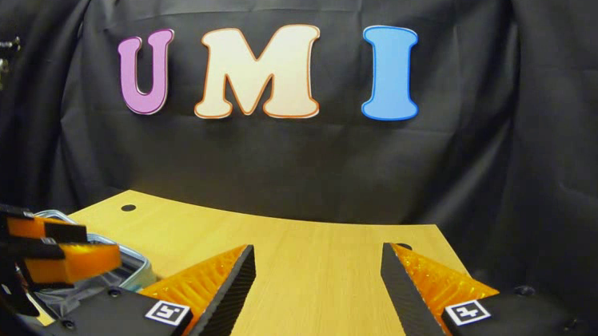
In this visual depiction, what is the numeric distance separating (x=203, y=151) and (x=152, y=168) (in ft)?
0.866

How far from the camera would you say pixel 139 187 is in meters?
0.924

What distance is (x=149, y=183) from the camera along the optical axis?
90.7 cm

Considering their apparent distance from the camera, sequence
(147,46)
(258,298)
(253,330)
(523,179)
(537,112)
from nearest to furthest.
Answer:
(253,330) < (258,298) < (537,112) < (523,179) < (147,46)

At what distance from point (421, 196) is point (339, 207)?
277mm

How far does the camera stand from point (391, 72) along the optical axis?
677mm

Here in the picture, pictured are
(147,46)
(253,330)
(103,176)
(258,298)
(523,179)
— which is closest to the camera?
(253,330)

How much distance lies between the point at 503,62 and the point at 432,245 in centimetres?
73.7

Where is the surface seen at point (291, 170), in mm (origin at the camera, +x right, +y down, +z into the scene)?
(-24, 9, 800)

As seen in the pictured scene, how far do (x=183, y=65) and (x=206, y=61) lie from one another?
0.306 feet

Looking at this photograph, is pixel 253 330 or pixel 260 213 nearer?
pixel 253 330

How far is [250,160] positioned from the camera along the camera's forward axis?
31.74 inches

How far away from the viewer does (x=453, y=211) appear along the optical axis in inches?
30.49

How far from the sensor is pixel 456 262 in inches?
20.76

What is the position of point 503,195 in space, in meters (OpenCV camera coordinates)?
(0.749, 0.141, 0.728)

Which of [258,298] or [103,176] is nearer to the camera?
[258,298]

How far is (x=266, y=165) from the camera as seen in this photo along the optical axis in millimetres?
805

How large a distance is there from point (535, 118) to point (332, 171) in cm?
72.7

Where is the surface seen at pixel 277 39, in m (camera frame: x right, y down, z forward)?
(-0.073, -0.445, 0.694)

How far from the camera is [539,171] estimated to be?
1.825 ft

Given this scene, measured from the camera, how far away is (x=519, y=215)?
641mm

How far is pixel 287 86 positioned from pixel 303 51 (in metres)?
0.133
